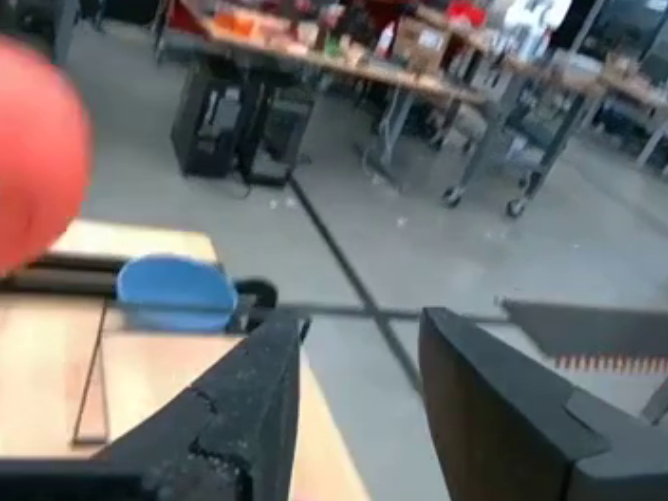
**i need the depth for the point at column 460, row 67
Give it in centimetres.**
386.4

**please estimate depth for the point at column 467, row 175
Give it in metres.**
3.907

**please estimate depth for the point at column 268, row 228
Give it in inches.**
114.4

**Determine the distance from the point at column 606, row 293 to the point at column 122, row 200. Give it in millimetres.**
2719

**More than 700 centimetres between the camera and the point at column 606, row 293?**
no

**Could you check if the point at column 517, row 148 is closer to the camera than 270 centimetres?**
no

